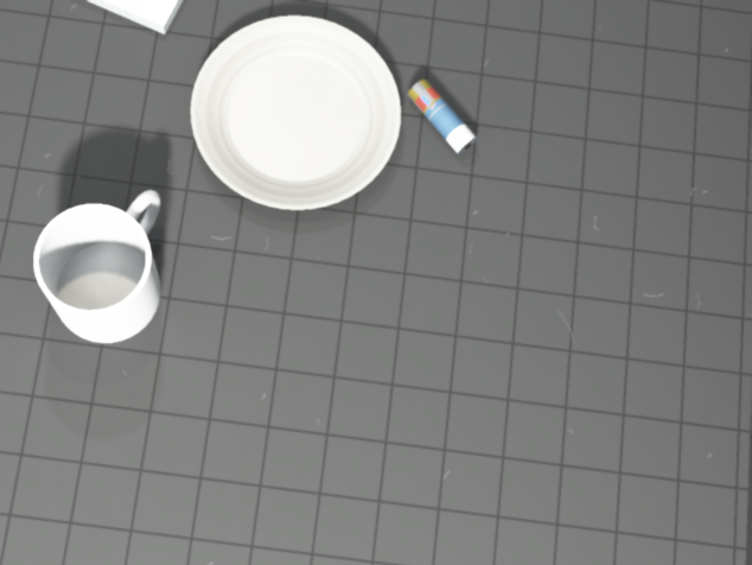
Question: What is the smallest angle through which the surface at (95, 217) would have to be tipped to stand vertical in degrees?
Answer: 0

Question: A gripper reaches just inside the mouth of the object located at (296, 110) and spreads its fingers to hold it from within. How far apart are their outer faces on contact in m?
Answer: 0.175

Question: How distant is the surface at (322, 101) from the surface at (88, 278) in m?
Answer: 0.256

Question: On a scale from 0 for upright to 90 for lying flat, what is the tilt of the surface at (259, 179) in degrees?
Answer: 64

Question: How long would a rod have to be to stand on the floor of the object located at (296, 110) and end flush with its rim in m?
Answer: 0.015

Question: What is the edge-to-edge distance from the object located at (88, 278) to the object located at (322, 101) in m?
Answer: 0.059

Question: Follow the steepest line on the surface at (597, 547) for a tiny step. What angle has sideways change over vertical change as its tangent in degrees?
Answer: 90

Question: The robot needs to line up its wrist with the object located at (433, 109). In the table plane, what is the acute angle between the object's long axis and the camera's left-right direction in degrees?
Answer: 51

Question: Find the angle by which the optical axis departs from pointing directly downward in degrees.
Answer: 17

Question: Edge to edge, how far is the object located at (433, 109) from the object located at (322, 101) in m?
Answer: 0.012

